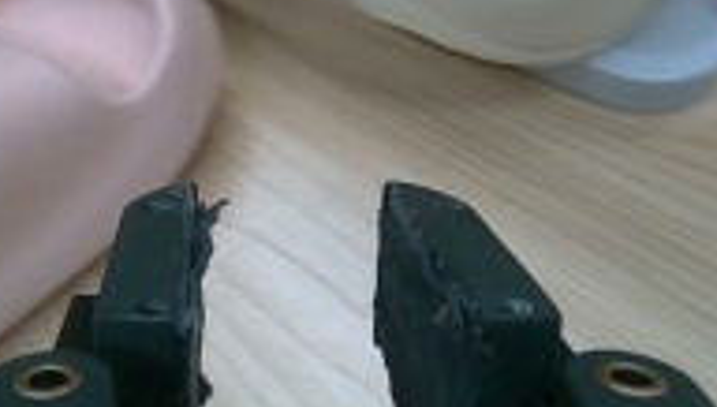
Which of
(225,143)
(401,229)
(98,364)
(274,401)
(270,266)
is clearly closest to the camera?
(98,364)

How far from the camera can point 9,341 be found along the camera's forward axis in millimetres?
209

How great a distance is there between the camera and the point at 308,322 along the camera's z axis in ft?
0.669

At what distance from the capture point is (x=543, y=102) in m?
0.235

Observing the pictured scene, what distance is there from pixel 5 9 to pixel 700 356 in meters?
0.212

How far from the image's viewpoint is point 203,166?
234 millimetres

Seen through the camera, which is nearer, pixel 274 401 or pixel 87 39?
pixel 274 401

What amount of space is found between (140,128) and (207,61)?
0.027 m

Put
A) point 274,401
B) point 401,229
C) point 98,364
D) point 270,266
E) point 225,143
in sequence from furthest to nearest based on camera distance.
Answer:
point 225,143 → point 270,266 → point 274,401 → point 401,229 → point 98,364

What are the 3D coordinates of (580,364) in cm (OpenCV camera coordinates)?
(1.9, 1.4, 7.7)

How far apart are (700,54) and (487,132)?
0.181 ft

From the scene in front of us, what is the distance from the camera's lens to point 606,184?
21.9cm

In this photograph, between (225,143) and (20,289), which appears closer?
(20,289)

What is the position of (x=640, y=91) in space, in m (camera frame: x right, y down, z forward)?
(0.071, -0.029, 0.223)

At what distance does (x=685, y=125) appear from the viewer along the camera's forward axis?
22.6 centimetres

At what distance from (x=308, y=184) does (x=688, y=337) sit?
99 millimetres

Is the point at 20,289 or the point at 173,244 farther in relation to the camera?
the point at 20,289

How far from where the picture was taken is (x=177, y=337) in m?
0.073

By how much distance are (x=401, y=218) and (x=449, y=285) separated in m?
0.018

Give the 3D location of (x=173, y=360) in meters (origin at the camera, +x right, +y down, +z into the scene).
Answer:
(-0.017, 0.015, 0.073)

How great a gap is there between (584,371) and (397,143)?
159mm

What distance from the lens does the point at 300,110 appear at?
0.242m

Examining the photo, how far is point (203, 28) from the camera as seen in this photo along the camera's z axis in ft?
0.726
